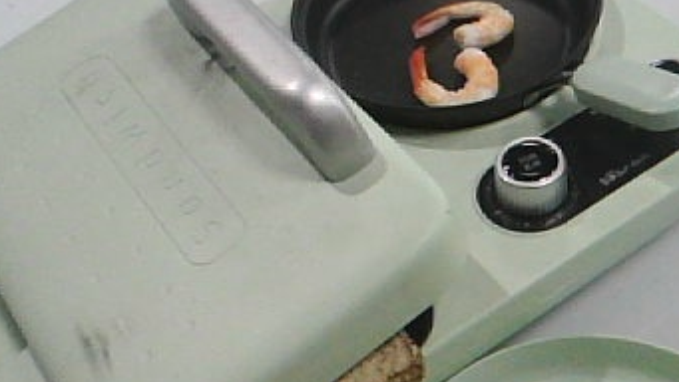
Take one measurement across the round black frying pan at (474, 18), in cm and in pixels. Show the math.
True size ≈ 16.5 cm
Edges: (291, 18), (598, 18)
Apparent size = 598 - 291 = 307 px
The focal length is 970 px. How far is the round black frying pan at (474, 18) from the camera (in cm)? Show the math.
Depth = focal length · true size / apparent size = 970 · 16.5 / 307 = 52.1 cm
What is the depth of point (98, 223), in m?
0.40
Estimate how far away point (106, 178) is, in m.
0.42
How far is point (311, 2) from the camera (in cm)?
53.9
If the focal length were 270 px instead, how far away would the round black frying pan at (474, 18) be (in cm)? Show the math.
Depth = focal length · true size / apparent size = 270 · 16.5 / 307 = 14.5 cm
